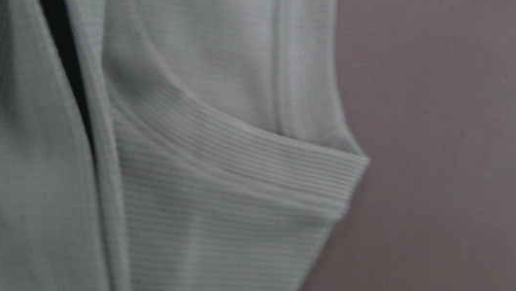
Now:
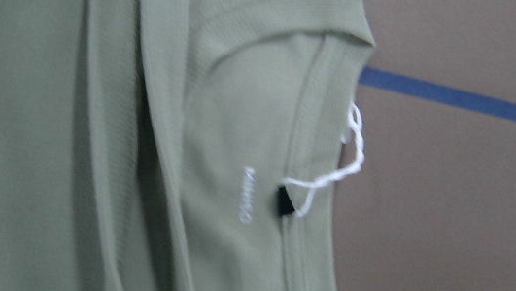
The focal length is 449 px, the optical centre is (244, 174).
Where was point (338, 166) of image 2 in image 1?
out of view
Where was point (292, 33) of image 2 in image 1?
out of view
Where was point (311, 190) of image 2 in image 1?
out of view
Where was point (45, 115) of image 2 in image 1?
out of view
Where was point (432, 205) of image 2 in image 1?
out of view
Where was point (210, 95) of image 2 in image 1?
out of view
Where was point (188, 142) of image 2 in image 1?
out of view
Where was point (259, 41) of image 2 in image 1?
out of view
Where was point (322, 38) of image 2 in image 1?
out of view
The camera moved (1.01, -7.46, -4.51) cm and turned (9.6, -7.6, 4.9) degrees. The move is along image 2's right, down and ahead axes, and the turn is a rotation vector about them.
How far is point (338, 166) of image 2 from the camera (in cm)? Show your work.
Match in image 1: out of view, so can't triangulate
Depth ≈ 22.2 cm
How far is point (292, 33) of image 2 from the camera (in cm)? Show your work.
Match in image 1: out of view, so can't triangulate
Depth ≈ 22.0 cm
